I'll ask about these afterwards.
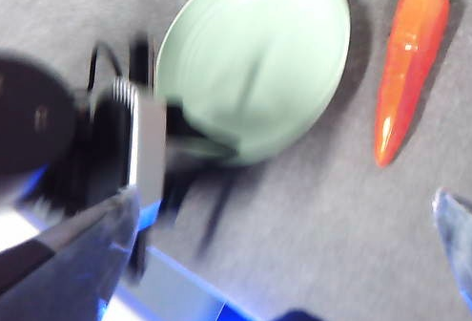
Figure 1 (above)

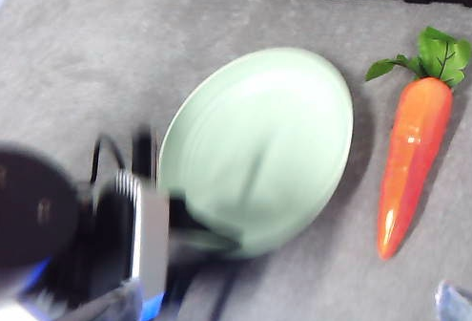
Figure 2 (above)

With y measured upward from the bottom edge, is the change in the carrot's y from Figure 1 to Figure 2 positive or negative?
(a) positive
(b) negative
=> b
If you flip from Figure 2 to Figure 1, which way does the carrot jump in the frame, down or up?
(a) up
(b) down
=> a
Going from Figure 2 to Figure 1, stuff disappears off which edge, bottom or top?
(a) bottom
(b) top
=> b
